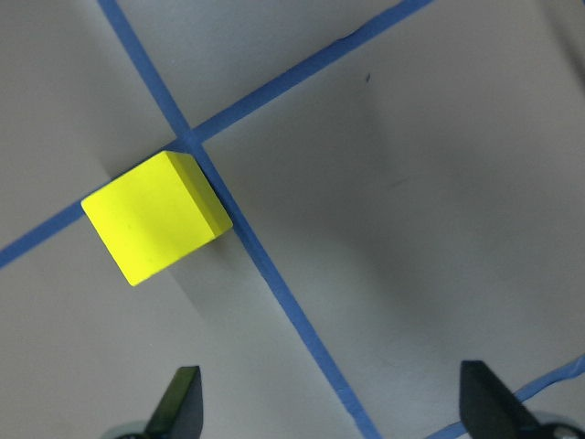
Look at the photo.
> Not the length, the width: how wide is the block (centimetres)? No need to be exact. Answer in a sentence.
I'd say 6 cm.
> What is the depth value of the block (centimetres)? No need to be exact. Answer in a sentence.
The camera is 21 cm from the block.
